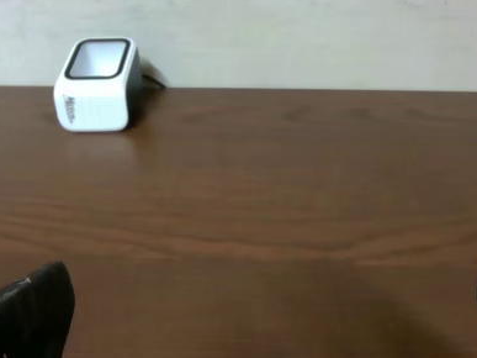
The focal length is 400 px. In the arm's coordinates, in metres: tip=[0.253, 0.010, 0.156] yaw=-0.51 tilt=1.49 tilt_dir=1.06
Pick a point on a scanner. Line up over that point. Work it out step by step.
Scanner: pixel (99, 84)
Going straight down, the gripper lands: below the image
Offset right in the image ~ -0.204 m
Offset up in the image ~ 0.382 m
Image right, in the arm's axes = (cos(yaw), sin(yaw)) = (cos(-0.51), sin(-0.51)) = (0.873, -0.488)
Image up, in the arm's axes = (-sin(yaw), cos(yaw)) = (0.488, 0.873)
Move = offset right * image right + offset up * image up = -0.204 * (0.873, -0.488) + 0.382 * (0.488, 0.873) = (0.008, 0.433) m
Goal = tip + move = (0.253, 0.010) + (0.008, 0.433) = (0.261, 0.443) m
Distance to move = sqrt(0.008**2 + 0.433**2) = 0.433 m
Lined up to begin with (within 0.02 m)? 0.433 >= 0.02, so no
